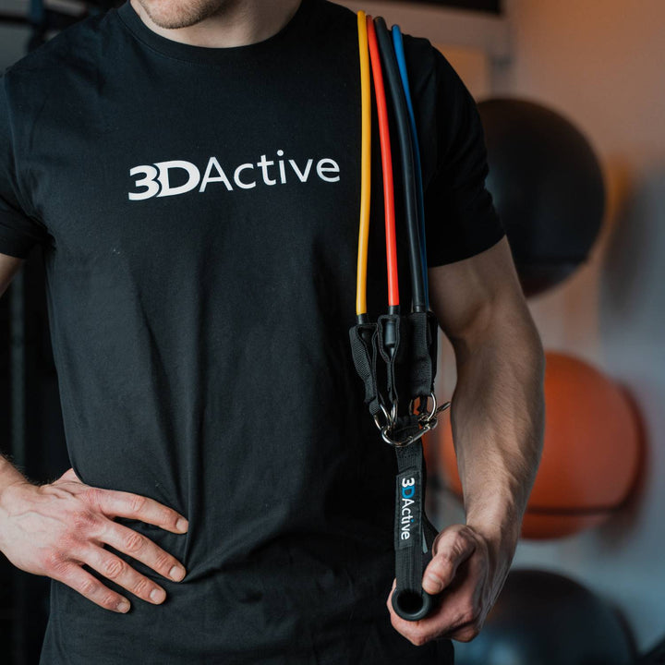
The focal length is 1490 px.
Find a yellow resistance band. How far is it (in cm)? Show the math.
Pixel: (364, 166)
Endpoints: (361, 313), (364, 14)
Size in pixels = sqrt((364 - 361)^2 + (313 - 14)^2) = 299 px
Real size: about 40.4 cm
Distance = focal length * real size / size in pixels = 1490 * 40.4 / 299 = 201.3 cm
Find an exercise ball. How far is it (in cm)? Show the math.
Pixel: (574, 452)
Endpoints: (537, 537), (607, 378)
Size in pixels = sqrt((607 - 537)^2 + (537 - 378)^2) = 174 px
Real size: about 43.8 cm
Distance = focal length * real size / size in pixels = 1490 * 43.8 / 174 = 375.1 cm
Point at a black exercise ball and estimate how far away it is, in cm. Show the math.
Pixel: (541, 189)
Endpoints: (521, 101), (563, 278)
Size in pixels = sqrt((563 - 521)^2 + (278 - 101)^2) = 182 px
Real size: about 45.3 cm
Distance = focal length * real size / size in pixels = 1490 * 45.3 / 182 = 370.9 cm
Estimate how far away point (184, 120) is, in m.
2.024
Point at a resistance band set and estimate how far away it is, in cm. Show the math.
Pixel: (395, 334)
Endpoints: (381, 20), (414, 616)
Size in pixels = sqrt((414 - 381)^2 + (616 - 20)^2) = 597 px
Real size: about 78.7 cm
Distance = focal length * real size / size in pixels = 1490 * 78.7 / 597 = 196.4 cm
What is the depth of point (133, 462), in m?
2.010
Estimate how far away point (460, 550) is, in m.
1.829
